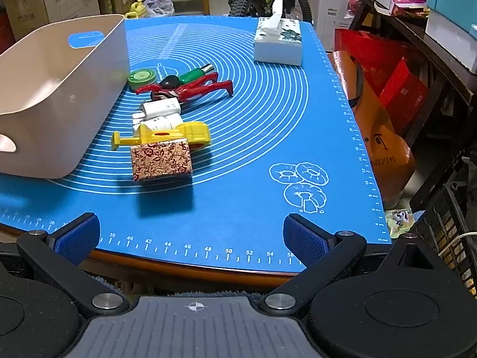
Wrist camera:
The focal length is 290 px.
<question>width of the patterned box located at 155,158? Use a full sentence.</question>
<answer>The patterned box located at 155,158 measures 35 mm across.</answer>
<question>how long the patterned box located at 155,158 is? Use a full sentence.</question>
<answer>In the real world, the longest dimension of the patterned box located at 155,158 is about 59 mm.</answer>
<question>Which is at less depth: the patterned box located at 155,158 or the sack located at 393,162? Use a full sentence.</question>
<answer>Between the sack located at 393,162 and the patterned box located at 155,158, the nearer to the camera turns out to be the patterned box.</answer>
